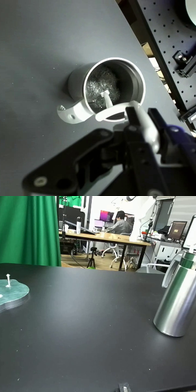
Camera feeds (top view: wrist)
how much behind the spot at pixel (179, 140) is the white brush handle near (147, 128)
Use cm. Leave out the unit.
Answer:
2.2
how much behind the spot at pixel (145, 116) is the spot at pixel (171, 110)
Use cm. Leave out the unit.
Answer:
39.3
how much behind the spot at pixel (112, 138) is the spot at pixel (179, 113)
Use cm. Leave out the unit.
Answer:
42.7
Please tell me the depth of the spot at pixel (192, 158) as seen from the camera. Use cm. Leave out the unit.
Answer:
9.1
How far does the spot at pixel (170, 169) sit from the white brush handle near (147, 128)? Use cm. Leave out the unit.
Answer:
4.1
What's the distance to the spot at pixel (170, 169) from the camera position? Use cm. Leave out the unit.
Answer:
9.3
